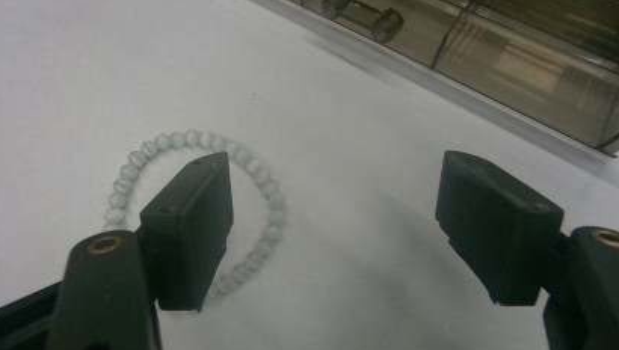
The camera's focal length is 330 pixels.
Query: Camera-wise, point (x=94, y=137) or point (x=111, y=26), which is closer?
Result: Point (x=94, y=137).
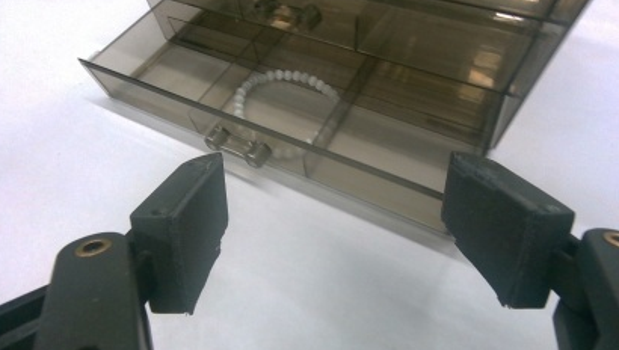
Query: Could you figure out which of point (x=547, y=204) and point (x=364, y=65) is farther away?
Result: Point (x=364, y=65).
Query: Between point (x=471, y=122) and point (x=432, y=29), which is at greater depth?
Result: Point (x=471, y=122).
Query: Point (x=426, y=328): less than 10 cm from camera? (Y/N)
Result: N.
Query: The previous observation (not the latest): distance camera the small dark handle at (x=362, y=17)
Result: 13.9 cm.
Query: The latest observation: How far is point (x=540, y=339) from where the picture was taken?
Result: 12.5 cm.
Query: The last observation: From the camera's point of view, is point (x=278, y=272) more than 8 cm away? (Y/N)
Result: Y.
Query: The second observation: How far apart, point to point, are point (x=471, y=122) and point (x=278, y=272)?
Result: 13.4 cm.
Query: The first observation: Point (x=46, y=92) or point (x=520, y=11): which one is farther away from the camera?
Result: Point (x=520, y=11).
